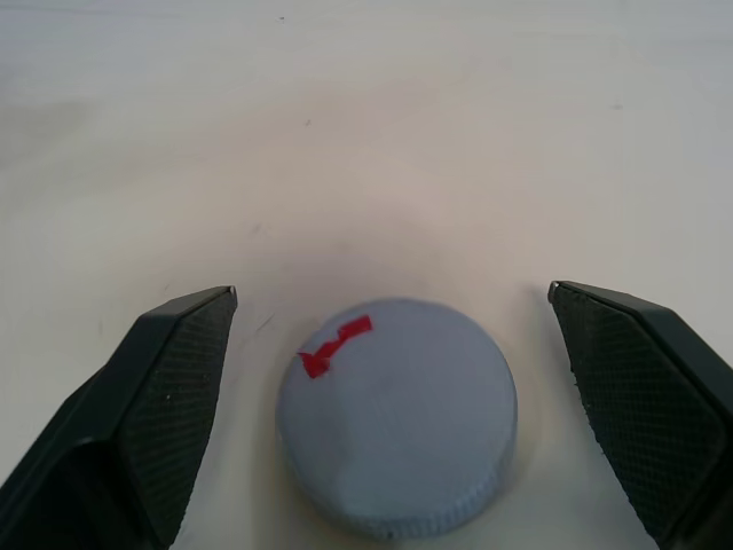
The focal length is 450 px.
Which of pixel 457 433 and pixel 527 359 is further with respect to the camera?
pixel 527 359

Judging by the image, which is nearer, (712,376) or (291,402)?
(712,376)

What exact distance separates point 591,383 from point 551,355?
19mm

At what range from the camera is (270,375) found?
0.332ft

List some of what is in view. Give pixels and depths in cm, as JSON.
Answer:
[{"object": "grey lid", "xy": [396, 416], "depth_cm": 7.7}]

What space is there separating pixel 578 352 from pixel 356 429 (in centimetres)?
4.3

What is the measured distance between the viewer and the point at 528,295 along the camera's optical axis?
11.1cm

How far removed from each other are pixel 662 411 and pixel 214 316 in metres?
0.073

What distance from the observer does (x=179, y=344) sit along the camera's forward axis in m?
0.071

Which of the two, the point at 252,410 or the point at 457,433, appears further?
the point at 252,410

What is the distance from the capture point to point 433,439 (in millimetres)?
74

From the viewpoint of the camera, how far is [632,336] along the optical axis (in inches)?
2.81

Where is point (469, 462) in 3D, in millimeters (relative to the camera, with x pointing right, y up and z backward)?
(17, -30, -72)

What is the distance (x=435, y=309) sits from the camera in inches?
3.58

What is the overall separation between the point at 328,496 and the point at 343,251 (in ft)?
0.238

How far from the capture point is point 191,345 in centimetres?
7.4

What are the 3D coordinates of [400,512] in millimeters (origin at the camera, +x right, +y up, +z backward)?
(6, -36, -68)

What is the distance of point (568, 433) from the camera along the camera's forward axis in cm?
8.7
